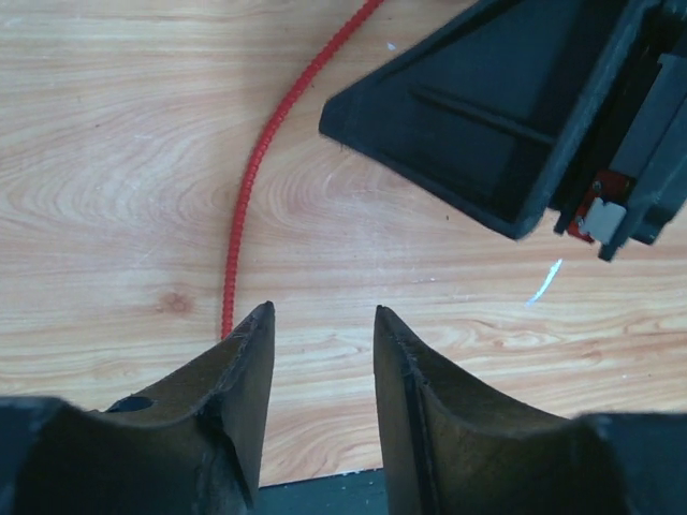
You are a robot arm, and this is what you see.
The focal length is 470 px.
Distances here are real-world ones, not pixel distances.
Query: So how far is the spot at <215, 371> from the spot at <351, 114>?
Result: 97 millimetres
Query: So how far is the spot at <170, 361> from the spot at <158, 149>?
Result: 104 millimetres
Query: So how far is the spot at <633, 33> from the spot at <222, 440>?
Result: 119 millimetres
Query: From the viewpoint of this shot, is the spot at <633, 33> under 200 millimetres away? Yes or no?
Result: Yes
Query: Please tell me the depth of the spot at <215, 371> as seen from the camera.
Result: 90 millimetres
